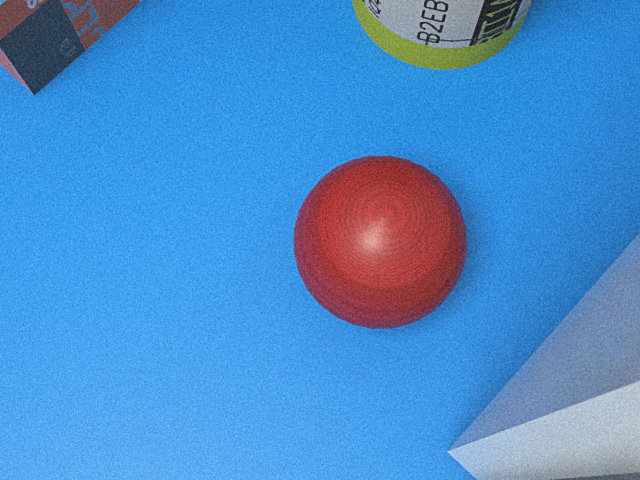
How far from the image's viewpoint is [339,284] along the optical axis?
23.0cm

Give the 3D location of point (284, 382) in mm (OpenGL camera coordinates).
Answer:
(-11, -44, -262)

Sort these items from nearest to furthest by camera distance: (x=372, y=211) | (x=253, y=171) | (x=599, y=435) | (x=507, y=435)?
(x=599, y=435) < (x=507, y=435) < (x=372, y=211) < (x=253, y=171)

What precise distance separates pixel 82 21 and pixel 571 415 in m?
0.215

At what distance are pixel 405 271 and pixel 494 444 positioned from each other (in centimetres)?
5.3

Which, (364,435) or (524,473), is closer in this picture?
(524,473)

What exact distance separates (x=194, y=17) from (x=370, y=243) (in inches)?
4.87

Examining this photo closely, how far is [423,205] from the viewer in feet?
0.747

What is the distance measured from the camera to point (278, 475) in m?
0.254

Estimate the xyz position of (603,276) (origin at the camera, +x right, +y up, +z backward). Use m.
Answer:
(0.087, -0.011, -0.262)

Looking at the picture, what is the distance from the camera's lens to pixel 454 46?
278 mm

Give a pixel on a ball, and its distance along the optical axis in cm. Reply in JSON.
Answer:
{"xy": [380, 242], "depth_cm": 22.3}

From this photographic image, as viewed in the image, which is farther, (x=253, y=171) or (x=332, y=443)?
(x=253, y=171)

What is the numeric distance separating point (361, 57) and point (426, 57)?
2.3 centimetres

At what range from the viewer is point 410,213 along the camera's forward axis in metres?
0.225

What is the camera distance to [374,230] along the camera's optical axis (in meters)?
0.224

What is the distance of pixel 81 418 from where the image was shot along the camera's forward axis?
25.9cm

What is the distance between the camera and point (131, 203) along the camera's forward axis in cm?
27.9
